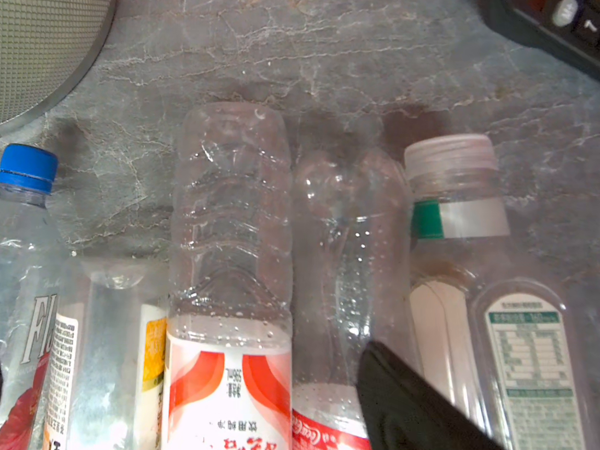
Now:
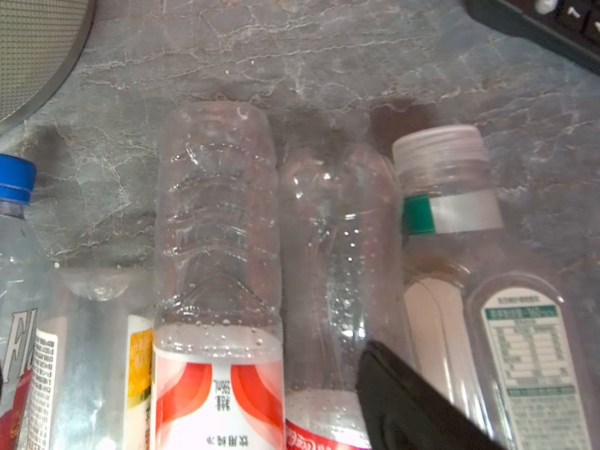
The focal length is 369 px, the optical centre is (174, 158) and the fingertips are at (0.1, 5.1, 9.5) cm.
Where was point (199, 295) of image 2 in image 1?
[213, 288]
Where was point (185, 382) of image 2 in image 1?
[198, 369]
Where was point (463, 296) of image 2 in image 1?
[467, 300]
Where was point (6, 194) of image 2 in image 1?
[30, 184]
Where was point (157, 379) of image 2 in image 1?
[171, 365]
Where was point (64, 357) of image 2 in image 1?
[83, 341]
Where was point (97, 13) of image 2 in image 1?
[118, 10]
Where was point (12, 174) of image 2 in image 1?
[35, 165]
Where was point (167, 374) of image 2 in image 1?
[181, 360]
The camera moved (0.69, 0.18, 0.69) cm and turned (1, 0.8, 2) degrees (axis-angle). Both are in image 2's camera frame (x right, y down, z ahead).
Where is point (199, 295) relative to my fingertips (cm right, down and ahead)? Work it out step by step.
Match in image 1: (213, 288)
Lens distortion: small
Without the rotation = (213, 288) rotated by (-1, -0.8, -2) degrees = (213, 294)
Disparity in x = 213 - 199 = 14 px
Pixels from centre = 213 - 174 = 39 px
Depth = (focal length × move right - pixels from centre × move ahead) / disparity = (369 × 0.69 - 39 × 0.69) / 14 = (254.61 - 26.91) / 14 = 227.7 / 14 = 16.3 cm
Right of the camera ≈ 1.1 cm
Down from the camera ≈ 5.7 cm
From the fingertips = (right, down, depth) - fingertips = (1.1, 5.7, 16.3) - (0.1, 5.1, 9.5) = (1.0, 0.6, 6.8) cm
Would closing now pinch that exact spot? no
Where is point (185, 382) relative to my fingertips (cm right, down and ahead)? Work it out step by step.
Match in image 1: (198, 369)
Lens distortion: small
Without the rotation = (198, 369) rotated by (-1, -0.8, -2) degrees = (201, 377)
Disparity in x = 201 - 185 = 16 px
Pixels from centre = 201 - 174 = 27 px
Depth = (focal length × move right - pixels from centre × move ahead) / disparity = (369 × 0.69 - 27 × 0.69) / 16 = (254.61 - 18.63) / 16 = 235.98 / 16 = 14.7 cm
Right of the camera ≈ 0.4 cm
Down from the camera ≈ 8.3 cm
From the fingertips = (right, down, depth) - fingertips = (0.4, 8.3, 14.7) - (0.1, 5.1, 9.5) = (0.3, 3.2, 5.2) cm
Would closing now pinch that exact spot? no
